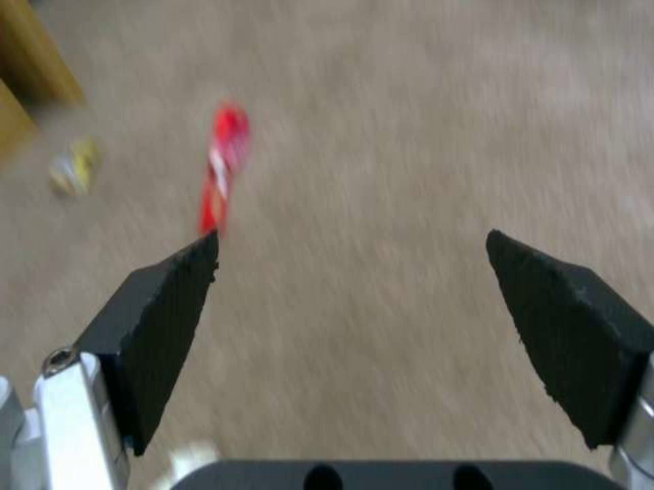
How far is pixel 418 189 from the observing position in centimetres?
50.6

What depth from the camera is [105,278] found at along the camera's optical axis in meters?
0.51

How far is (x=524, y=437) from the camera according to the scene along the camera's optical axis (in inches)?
13.28

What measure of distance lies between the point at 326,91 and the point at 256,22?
0.996ft

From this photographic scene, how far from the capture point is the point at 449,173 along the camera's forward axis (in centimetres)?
51.3

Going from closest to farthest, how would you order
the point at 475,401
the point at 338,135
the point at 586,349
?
the point at 586,349 < the point at 475,401 < the point at 338,135

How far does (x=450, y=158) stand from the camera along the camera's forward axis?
20.72 inches

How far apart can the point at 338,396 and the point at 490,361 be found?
0.17 m

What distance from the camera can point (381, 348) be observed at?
0.40 metres

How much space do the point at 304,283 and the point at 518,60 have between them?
510 mm

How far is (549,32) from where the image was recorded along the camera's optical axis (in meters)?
0.64

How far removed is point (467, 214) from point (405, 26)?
405 millimetres

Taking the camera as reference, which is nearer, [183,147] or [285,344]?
[285,344]

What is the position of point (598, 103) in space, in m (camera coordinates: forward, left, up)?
(0.537, -0.436, 0.168)

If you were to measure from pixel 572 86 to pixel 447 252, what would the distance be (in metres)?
0.35

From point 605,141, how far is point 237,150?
0.59m

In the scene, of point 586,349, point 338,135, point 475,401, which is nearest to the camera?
point 586,349

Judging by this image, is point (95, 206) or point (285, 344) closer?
point (285, 344)

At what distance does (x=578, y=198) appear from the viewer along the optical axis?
460mm

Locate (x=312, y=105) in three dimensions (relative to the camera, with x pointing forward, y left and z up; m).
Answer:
(0.635, 0.032, 0.195)

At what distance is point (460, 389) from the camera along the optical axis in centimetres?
36.7

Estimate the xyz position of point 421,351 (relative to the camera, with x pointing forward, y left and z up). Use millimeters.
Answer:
(393, -109, -98)
